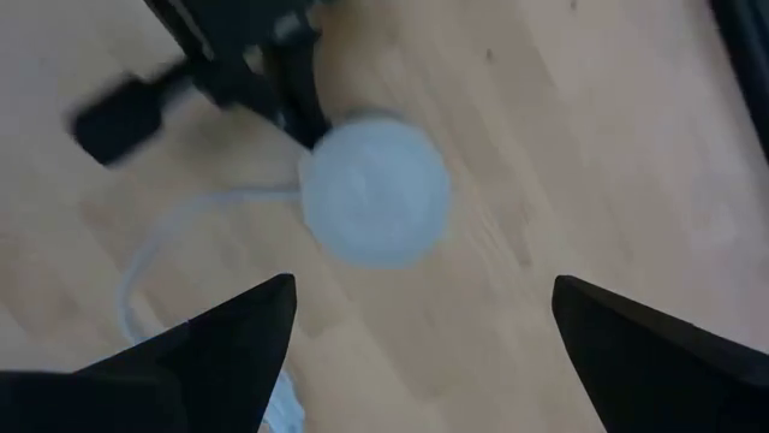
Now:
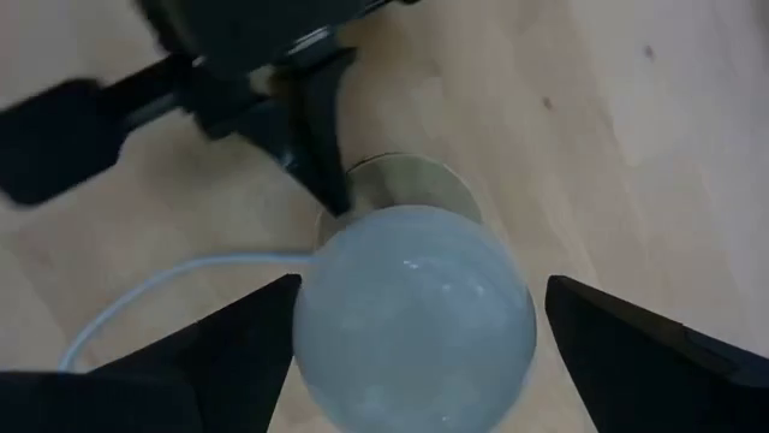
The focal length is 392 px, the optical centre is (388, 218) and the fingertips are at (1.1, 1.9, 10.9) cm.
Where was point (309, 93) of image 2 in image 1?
[290, 65]
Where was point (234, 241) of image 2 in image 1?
[239, 183]
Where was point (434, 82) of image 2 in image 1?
[394, 47]
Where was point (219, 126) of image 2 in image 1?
[226, 100]
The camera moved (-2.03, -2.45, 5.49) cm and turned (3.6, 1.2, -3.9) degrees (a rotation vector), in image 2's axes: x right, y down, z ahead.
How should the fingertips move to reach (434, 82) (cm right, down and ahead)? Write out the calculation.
In image 1: (394, 47)
Lens distortion: small
With the camera's turn undone = (394, 47) rotated by (-3.6, -1.2, 3.9) degrees = (396, 76)
Disparity in x = 396 - 434 = -38 px
Pixels from centre = 396 - 388 = 8 px
Depth = (focal length * move right - pixels from centre * move ahead) / disparity = (392 * (-2.03) - 8 * 5.49) / (-38) = (-795.76 - 43.92) / (-38) = -839.68 / (-38) = 22.1 cm
Right of the camera = (x - centre x) * depth / focal length = (434 - 388) * 22.1 / 392 = 2.6 cm
Down from the camera = (y - centre y) * depth / focal length = (82 - 218) * 22.1 / 392 = -7.7 cm
Offset = (right, down, depth) - fingertips = (2.6, -7.7, 22.1) - (1.1, 1.9, 10.9) = (1.5, -9.6, 11.2) cm
Would the fingertips close on that exact spot? no
